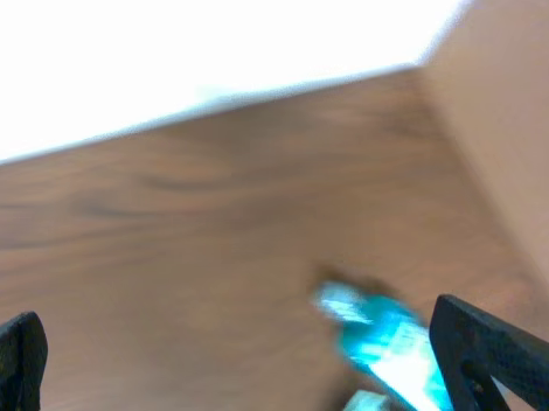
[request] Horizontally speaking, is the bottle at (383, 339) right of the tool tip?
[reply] yes
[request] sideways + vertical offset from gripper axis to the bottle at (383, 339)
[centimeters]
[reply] right: 14.7 and down: 20.1
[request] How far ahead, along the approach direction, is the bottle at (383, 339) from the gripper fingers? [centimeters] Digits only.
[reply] 20.2
